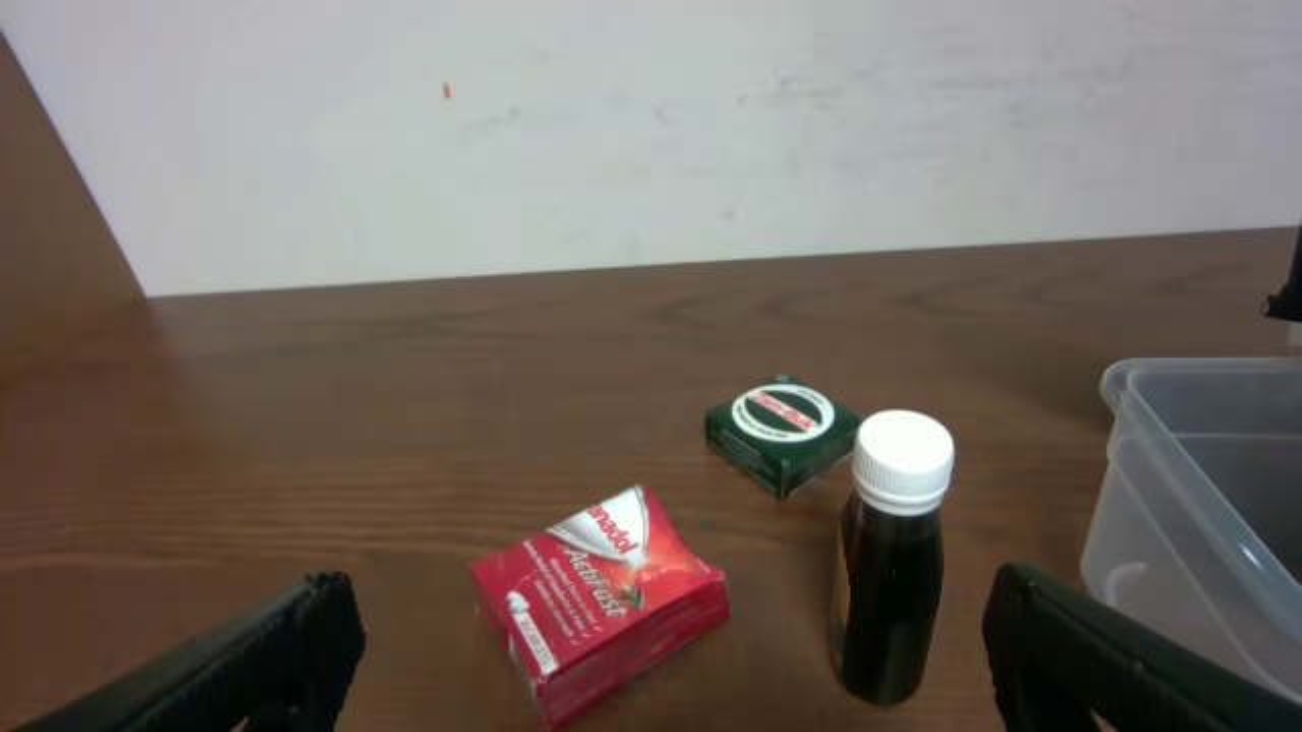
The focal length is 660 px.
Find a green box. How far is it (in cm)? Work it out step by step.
Pixel: (780, 430)
Edges: (737, 397), (829, 464)
Size in the image = sqrt((829 - 737)**2 + (464 - 397)**2) = 114 px
Actual size ~ 6.4 cm
Depth = focal length * actual size / size in the image = 660 * 6.4 / 114 = 37.1 cm
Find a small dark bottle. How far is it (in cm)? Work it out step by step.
Pixel: (888, 578)
Edges: (837, 552), (940, 562)
Size in the image = sqrt((940 - 837)**2 + (562 - 552)**2) = 103 px
Actual size ~ 3.4 cm
Depth = focal length * actual size / size in the image = 660 * 3.4 / 103 = 21.8 cm
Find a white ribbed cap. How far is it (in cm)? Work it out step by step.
Pixel: (902, 444)
Edges: (903, 411), (903, 515)
Size in the image = 515 - 411 = 104 px
Actual size ~ 3.4 cm
Depth = focal length * actual size / size in the image = 660 * 3.4 / 104 = 21.6 cm
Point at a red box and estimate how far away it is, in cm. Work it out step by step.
Pixel: (599, 592)
Edges: (509, 647), (691, 553)
Size in the image = sqrt((691 - 509)**2 + (647 - 553)**2) = 205 px
Actual size ~ 8.1 cm
Depth = focal length * actual size / size in the image = 660 * 8.1 / 205 = 26.1 cm
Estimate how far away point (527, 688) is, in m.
0.251
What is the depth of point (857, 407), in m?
0.409
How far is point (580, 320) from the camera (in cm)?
54.4
